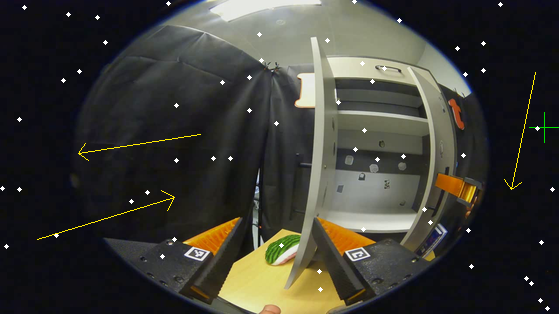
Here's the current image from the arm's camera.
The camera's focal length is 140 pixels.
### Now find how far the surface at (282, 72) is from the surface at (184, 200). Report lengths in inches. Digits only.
42.6

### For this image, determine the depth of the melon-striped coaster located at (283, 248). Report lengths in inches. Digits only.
21.1

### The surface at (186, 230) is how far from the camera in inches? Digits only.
16.3

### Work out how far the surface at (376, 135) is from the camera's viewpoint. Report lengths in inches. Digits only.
21.8

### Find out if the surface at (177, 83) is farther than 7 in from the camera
yep

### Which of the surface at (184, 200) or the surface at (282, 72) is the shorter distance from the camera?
surface at (184, 200)

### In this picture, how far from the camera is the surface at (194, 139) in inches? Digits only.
18.1

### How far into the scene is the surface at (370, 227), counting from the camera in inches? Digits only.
14.5

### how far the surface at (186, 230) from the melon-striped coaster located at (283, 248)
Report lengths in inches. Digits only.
17.7

